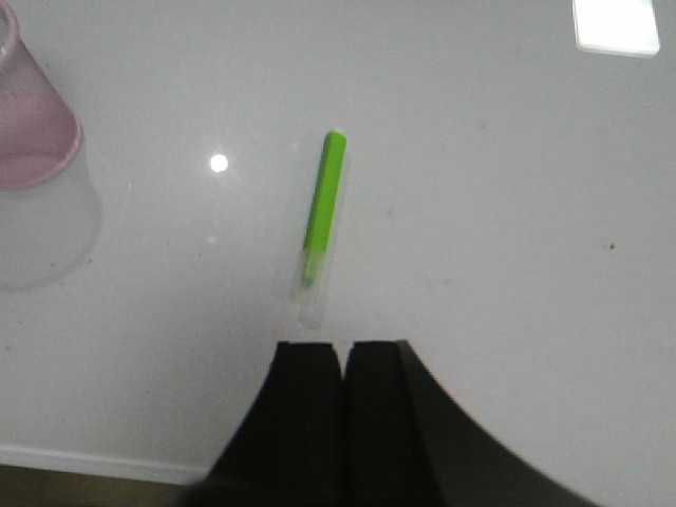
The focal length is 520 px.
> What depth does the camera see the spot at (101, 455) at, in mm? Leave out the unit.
295
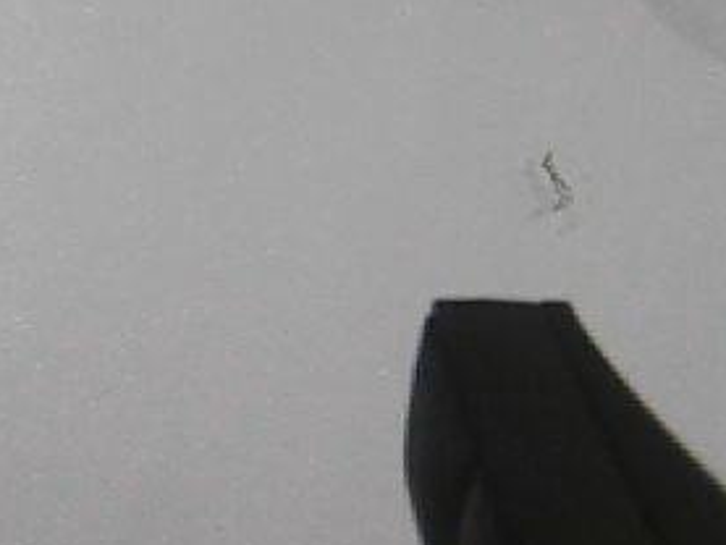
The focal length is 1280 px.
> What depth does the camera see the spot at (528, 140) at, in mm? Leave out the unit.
357
